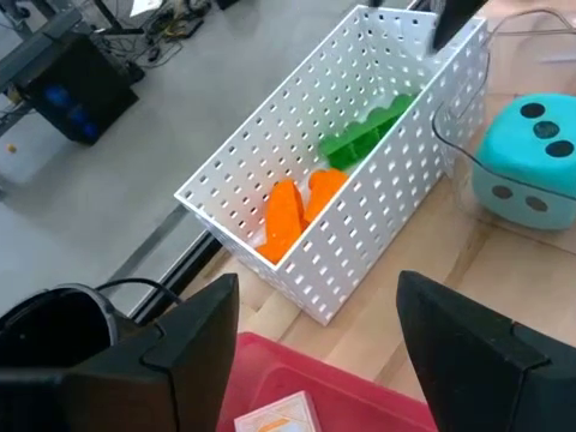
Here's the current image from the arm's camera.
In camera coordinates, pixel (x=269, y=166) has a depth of 0.418 meters.
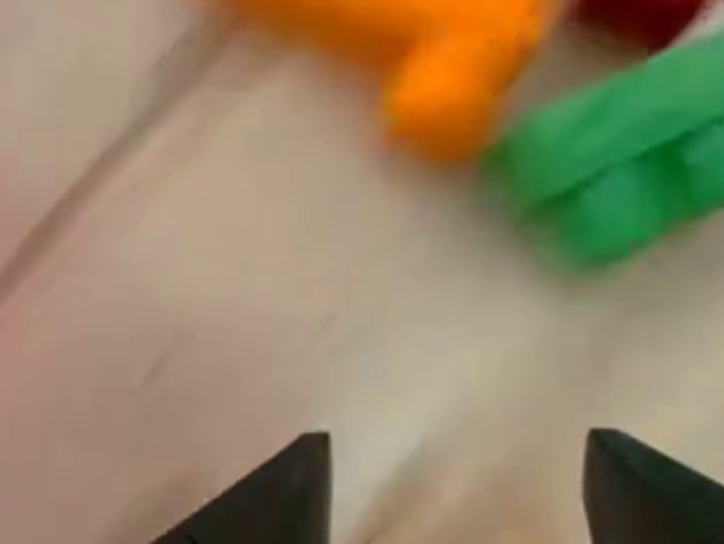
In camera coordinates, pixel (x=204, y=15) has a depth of 0.198 meters.
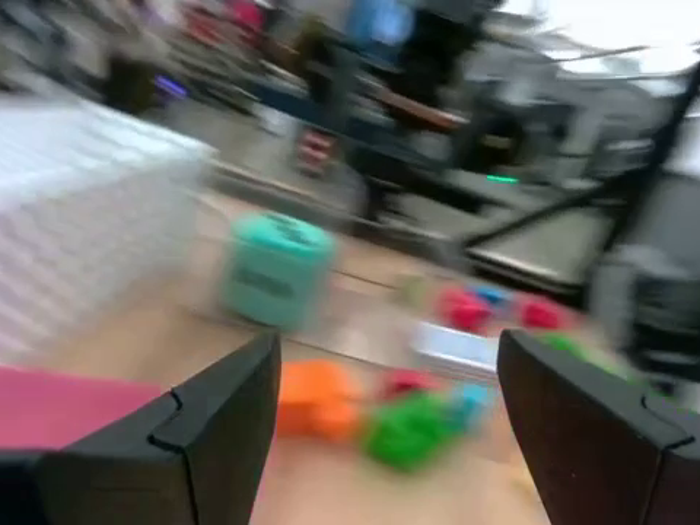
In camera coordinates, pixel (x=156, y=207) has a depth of 0.411 meters.
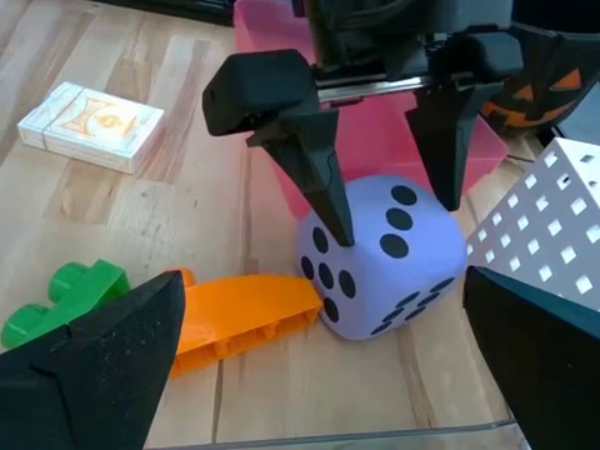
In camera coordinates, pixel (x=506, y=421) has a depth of 0.261 meters.
